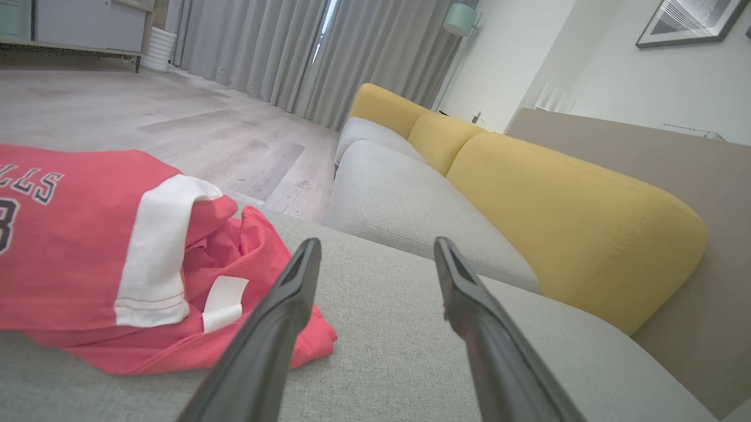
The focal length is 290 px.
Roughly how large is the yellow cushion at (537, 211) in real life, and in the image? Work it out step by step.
Actual span ≈ 109.5 cm
Endpoints: (449, 170), (684, 280)
Span in pixels = √((684 - 449)² + (280 - 170)²) = 259 px
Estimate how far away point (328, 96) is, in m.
3.360
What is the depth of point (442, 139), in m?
1.902
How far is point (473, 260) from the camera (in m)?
0.698
